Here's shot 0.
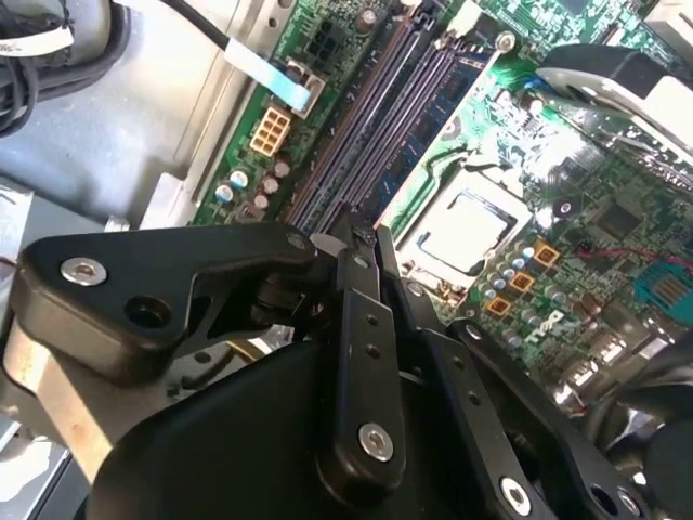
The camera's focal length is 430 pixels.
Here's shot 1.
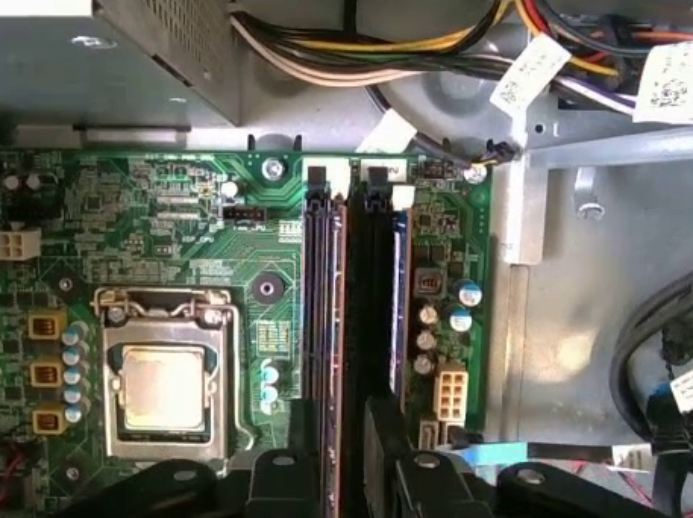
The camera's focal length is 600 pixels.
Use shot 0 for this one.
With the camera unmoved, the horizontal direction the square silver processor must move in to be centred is left.
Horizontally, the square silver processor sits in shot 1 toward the left.
